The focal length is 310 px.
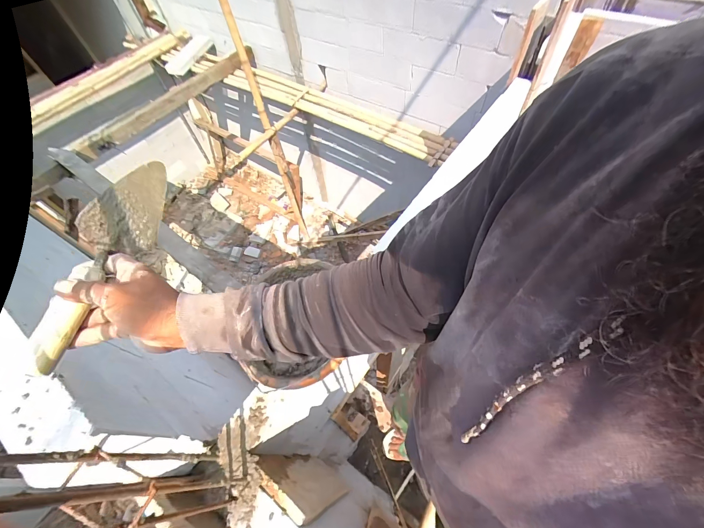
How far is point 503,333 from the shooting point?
219 mm

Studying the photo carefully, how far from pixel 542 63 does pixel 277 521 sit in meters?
1.808

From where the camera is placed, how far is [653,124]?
164 millimetres

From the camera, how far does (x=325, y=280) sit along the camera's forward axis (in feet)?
1.208

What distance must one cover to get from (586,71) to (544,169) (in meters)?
0.065

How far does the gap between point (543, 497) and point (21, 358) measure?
0.615 meters

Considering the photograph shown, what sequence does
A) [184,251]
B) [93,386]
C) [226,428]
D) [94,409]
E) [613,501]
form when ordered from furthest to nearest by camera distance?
[184,251]
[226,428]
[93,386]
[94,409]
[613,501]

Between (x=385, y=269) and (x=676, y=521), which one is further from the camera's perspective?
(x=385, y=269)

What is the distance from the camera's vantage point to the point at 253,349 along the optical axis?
353 millimetres

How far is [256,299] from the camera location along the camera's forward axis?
0.350 meters

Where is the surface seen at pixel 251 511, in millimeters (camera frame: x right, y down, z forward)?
(-188, 464, 574)

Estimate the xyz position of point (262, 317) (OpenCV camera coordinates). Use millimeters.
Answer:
(-99, 60, 338)

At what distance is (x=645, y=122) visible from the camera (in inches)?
6.56

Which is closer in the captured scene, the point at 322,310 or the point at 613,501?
the point at 613,501

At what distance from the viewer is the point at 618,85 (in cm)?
17.8

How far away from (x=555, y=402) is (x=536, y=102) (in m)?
0.204

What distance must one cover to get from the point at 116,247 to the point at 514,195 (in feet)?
1.546

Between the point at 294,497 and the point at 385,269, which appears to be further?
the point at 294,497

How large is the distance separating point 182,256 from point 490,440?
1968 millimetres

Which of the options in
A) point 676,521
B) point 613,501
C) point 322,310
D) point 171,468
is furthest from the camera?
point 171,468

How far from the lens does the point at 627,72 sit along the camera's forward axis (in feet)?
0.584

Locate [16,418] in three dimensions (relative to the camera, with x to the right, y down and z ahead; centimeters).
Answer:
(-40.8, 18.8, 37.3)

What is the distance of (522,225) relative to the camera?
0.211 metres
